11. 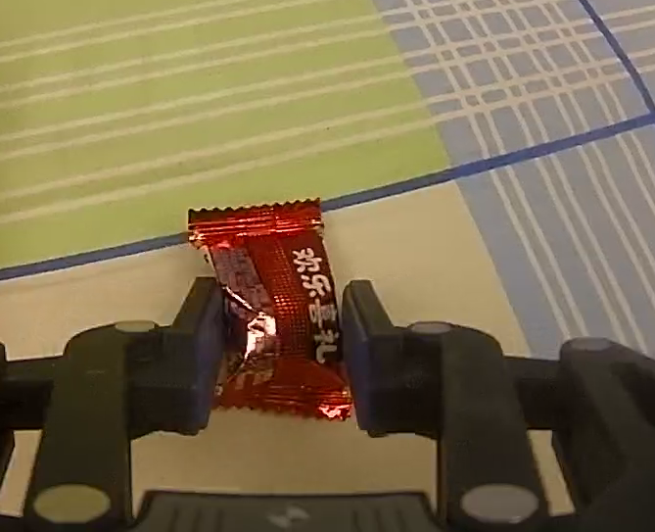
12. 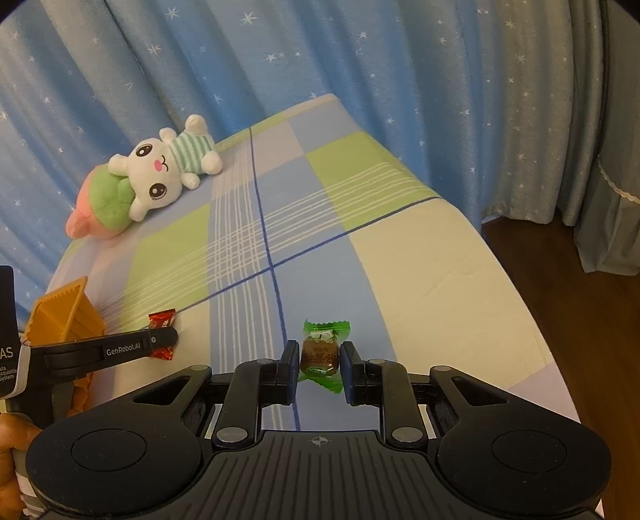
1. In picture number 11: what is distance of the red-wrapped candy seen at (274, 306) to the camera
6.4 in, roughly.
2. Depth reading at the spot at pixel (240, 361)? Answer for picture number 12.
Roughly 8.9 in.
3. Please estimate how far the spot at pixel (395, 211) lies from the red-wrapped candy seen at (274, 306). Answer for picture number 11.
Approximately 1.9 in.
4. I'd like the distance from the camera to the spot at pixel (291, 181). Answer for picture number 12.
Its depth is about 13.7 in.
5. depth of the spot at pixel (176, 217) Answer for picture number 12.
16.2 in, roughly.
